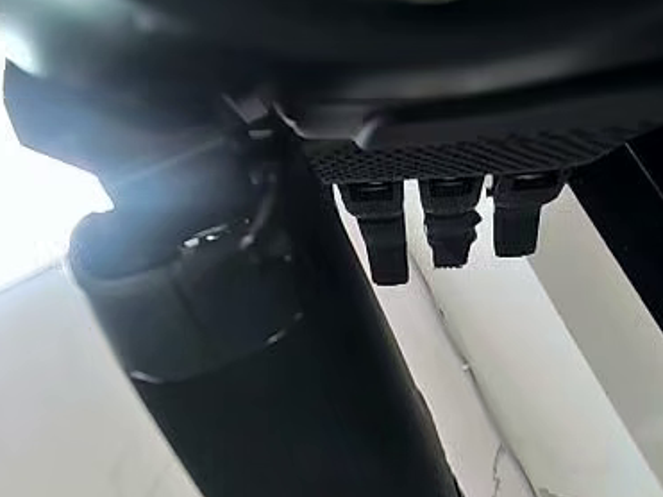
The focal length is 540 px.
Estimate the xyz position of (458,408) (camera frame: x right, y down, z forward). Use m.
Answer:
(0.195, 0.246, 0.794)

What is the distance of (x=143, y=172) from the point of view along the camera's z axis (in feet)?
0.217

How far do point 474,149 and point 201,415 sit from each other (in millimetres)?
52

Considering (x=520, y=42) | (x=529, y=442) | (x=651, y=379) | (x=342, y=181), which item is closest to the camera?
(x=520, y=42)

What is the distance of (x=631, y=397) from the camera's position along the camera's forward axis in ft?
0.882

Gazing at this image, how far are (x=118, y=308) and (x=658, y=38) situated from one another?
0.219 feet

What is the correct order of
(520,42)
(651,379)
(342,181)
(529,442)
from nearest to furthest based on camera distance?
(520,42) → (342,181) → (651,379) → (529,442)

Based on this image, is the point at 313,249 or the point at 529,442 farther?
the point at 529,442

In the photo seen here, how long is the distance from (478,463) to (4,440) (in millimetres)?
782

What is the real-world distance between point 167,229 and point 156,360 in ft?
0.055

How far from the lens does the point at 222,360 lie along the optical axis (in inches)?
2.66

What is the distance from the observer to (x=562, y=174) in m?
0.111

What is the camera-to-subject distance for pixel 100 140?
6.5 centimetres

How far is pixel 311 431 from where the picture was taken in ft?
0.226

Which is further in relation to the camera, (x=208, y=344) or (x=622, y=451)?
(x=622, y=451)

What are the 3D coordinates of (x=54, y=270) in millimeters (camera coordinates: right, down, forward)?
(-498, 45, 1023)

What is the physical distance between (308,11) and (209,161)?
0.066ft

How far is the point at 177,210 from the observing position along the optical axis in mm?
67

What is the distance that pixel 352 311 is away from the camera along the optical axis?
0.235ft

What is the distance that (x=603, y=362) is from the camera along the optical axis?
27.9 centimetres

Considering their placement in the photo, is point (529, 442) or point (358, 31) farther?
point (529, 442)

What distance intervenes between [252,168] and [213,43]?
14 millimetres

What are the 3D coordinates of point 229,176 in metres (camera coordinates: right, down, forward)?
(-0.012, -0.008, 0.065)
